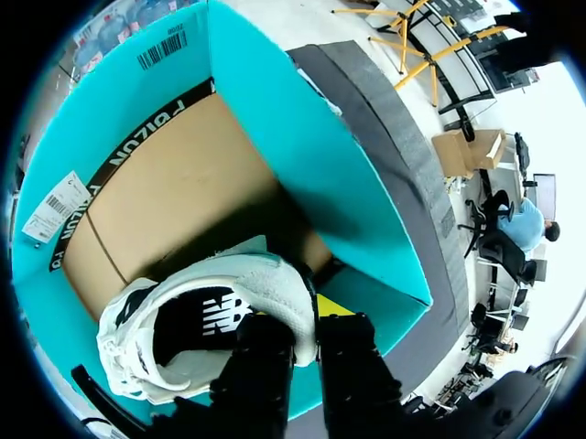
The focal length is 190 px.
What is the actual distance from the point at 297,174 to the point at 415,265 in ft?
0.381

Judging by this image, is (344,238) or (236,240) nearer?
(344,238)

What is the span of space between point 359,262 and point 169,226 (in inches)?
8.36

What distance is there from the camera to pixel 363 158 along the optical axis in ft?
0.269

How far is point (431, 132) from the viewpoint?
1.339 m

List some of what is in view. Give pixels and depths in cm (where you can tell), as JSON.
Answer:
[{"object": "white shoe", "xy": [210, 321]}, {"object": "teal shoebox", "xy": [302, 155], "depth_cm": 12.8}]

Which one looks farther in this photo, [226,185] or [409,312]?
[226,185]

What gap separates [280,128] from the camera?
0.125 metres

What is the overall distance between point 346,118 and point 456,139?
161.7cm

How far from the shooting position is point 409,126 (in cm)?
29.2

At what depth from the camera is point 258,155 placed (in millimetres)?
207

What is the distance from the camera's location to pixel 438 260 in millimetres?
342

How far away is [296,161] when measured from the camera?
14.3cm

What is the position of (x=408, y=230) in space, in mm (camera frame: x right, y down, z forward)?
(177, 9, 300)

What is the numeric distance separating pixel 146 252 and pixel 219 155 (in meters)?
0.152

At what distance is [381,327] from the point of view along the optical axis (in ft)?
0.389

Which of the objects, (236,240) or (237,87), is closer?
(237,87)

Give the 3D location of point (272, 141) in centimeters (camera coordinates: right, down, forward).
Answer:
(-3.0, -7.2, 15.2)
